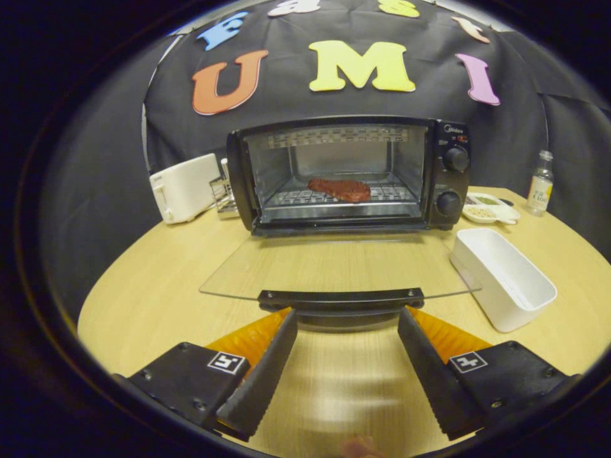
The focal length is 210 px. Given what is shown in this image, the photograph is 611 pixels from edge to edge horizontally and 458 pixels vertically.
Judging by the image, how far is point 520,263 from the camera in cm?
12.3

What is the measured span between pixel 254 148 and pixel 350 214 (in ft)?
0.600

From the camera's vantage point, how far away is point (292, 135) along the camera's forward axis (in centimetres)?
25.5

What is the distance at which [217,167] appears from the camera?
566 millimetres

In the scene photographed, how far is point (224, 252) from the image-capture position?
0.313 meters

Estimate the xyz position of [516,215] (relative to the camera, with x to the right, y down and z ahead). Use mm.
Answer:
(422, -36, 245)

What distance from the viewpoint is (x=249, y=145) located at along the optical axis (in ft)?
0.851

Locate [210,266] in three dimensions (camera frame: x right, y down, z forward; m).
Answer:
(-0.147, 0.062, 0.282)

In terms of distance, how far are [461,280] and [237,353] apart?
236 millimetres

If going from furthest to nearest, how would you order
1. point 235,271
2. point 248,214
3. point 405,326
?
point 248,214 > point 235,271 > point 405,326

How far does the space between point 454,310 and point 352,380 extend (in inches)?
5.10

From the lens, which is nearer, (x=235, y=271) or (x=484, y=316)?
(x=484, y=316)

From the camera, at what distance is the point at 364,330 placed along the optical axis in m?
0.157

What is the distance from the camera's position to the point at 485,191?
413 mm

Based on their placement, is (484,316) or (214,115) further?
(214,115)

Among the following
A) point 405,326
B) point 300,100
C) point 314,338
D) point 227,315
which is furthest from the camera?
point 300,100

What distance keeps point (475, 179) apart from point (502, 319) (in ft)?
2.210

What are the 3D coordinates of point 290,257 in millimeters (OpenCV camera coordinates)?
(-21, 44, 273)

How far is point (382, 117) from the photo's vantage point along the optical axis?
0.648ft

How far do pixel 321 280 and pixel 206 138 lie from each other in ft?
2.204

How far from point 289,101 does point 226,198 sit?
0.384 meters

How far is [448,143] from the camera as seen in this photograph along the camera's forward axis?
18.8 centimetres
